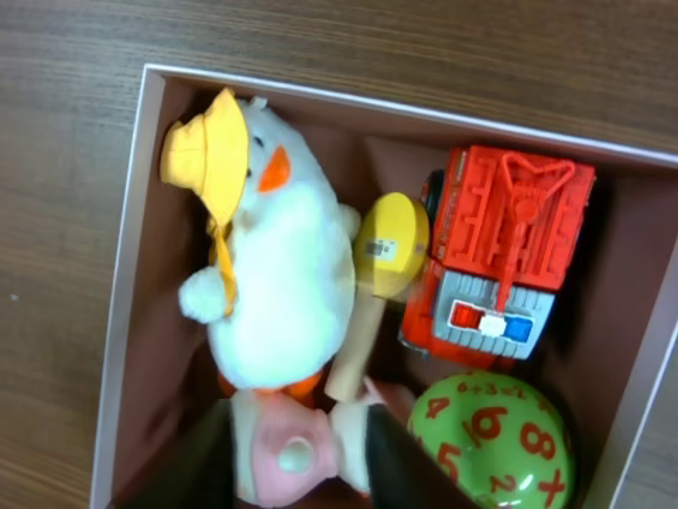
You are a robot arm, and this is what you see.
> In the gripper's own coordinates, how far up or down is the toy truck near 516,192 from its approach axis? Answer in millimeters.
It's 24 mm up in the gripper's frame.
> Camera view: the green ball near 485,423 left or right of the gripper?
My answer: right.
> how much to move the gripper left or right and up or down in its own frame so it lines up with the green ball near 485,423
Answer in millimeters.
Move 64 mm right and 55 mm down.
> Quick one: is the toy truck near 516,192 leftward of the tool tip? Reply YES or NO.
NO
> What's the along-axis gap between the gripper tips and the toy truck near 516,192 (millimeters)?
82 mm forward.
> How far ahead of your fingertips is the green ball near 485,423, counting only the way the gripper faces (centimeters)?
The green ball near 485,423 is 5.5 cm ahead.
